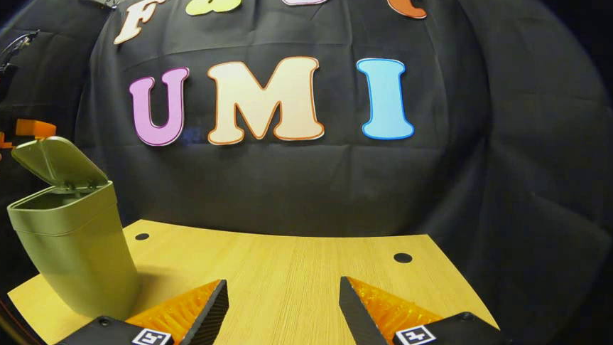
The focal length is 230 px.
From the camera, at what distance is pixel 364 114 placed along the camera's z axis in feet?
2.09

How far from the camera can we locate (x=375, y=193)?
66.9 centimetres

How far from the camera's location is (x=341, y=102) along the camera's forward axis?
0.64 meters

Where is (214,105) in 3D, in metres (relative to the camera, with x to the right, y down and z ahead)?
(-0.286, -0.243, 0.642)

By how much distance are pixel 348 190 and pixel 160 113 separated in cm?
69.2

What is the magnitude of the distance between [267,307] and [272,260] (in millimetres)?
178

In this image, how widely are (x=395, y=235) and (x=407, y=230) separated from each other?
0.05 m

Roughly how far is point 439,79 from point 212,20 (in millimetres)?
835

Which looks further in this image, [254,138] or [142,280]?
[254,138]

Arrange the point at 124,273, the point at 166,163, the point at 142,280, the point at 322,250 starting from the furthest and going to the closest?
the point at 166,163
the point at 322,250
the point at 142,280
the point at 124,273

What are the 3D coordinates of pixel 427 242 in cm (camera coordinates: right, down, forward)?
(39.0, 24.3, 61.1)

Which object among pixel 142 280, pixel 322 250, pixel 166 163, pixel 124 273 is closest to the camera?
pixel 124 273

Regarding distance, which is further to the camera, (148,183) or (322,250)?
(148,183)

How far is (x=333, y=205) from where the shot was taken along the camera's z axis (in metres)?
0.68

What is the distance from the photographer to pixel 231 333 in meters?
0.28

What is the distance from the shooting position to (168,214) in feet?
2.31

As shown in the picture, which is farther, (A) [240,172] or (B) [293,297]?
(A) [240,172]

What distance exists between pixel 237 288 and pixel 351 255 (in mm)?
313

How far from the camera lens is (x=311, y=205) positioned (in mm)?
684

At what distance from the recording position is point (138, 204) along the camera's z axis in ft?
2.27

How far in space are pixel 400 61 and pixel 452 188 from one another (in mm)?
510

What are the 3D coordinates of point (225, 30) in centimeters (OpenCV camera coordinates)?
(-26.7, -57.0, 60.9)

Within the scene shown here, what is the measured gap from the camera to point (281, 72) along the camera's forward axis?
629mm
